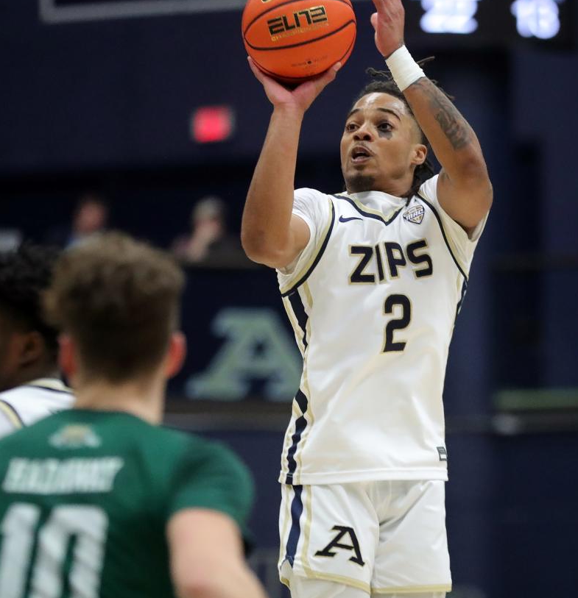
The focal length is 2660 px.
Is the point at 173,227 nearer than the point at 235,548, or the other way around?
the point at 235,548

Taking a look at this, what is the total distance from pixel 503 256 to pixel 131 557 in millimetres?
17555

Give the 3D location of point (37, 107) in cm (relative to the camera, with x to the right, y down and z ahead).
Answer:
(-274, -210, 2910)

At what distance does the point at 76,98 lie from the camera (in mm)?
28804

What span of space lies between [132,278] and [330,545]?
3.45m

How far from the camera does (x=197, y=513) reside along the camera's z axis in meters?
4.81

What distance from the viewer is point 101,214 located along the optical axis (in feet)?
77.1

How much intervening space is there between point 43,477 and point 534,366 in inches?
651

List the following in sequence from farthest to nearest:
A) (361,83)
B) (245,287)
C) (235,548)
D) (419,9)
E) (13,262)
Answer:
1. (361,83)
2. (245,287)
3. (419,9)
4. (13,262)
5. (235,548)

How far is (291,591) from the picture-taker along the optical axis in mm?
8754

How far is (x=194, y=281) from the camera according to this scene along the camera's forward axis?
2054 centimetres

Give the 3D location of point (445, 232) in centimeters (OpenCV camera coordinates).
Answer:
(53, -22, 904)

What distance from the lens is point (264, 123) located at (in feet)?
90.7

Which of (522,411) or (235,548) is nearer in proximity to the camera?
(235,548)

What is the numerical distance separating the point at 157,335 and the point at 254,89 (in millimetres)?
22393

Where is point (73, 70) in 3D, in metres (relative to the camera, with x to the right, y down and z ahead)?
(-2.33, -2.47, 28.80)

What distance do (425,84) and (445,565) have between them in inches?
62.9

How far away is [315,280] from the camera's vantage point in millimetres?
8872

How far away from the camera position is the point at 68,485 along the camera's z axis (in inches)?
196

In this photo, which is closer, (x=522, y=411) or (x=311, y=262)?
(x=311, y=262)

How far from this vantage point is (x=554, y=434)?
21.2 m

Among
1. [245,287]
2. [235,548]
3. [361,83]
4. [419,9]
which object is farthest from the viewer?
[361,83]

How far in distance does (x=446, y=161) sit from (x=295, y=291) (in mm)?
676
